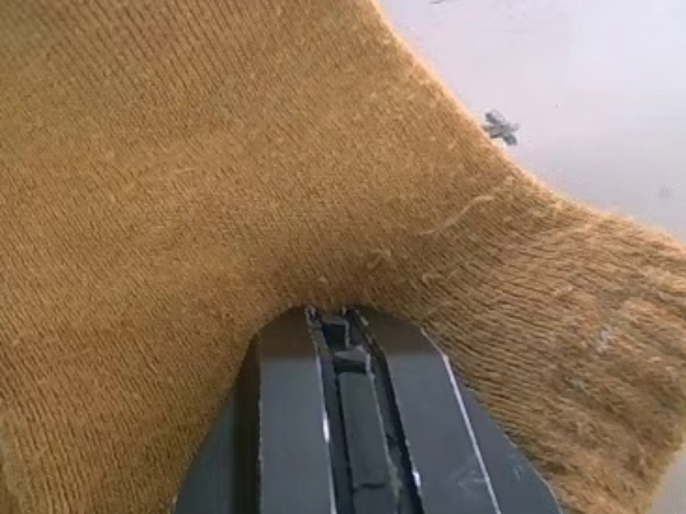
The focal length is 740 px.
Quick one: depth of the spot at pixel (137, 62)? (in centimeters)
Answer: Depth: 10.4 centimeters.
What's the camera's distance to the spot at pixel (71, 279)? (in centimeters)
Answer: Its depth is about 9.1 centimeters.
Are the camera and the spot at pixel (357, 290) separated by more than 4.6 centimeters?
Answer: Yes
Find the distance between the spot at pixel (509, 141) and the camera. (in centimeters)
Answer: Roughly 13.1 centimeters from the viewpoint.
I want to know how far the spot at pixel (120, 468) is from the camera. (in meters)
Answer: Maybe 0.082 meters.
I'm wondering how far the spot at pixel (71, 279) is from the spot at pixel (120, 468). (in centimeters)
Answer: I get 2.5 centimeters.
